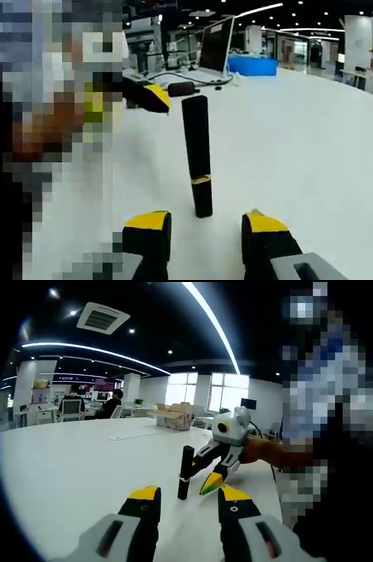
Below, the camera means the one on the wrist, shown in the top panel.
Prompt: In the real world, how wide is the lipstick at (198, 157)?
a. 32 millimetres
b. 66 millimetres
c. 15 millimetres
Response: c. 15 millimetres

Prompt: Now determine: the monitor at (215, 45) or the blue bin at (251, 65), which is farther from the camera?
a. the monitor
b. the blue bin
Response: b. the blue bin

